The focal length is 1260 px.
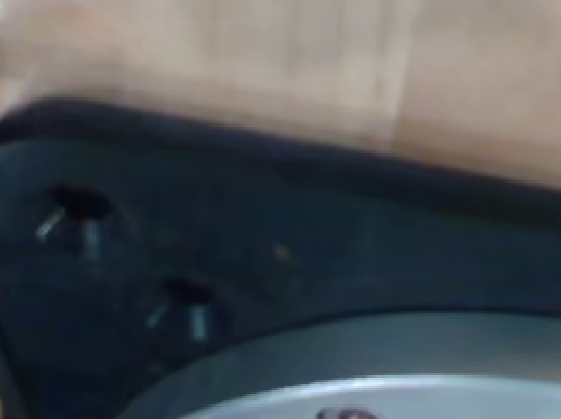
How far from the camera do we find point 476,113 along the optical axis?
115 mm

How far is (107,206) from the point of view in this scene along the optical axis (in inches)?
4.98

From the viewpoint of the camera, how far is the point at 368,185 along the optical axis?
119mm

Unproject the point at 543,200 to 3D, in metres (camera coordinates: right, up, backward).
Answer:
(0.025, 0.001, -0.120)

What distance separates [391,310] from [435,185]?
0.063 feet

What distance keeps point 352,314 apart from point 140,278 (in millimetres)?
23

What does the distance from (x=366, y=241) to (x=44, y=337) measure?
0.142 feet

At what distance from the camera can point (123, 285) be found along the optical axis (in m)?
0.135

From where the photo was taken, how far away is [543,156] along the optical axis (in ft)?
0.386

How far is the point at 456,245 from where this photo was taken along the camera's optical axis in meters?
0.122

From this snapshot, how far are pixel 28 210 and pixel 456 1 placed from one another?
0.162ft

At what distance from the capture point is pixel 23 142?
4.77 inches

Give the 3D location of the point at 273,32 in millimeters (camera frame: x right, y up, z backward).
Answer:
(-1, 16, -112)

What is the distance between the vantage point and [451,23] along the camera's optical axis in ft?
0.352

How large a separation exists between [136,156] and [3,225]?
0.020 m

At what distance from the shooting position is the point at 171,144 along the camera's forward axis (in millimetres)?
120

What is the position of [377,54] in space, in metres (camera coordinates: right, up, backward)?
(0.009, 0.014, -0.112)

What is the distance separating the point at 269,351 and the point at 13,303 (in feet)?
0.095
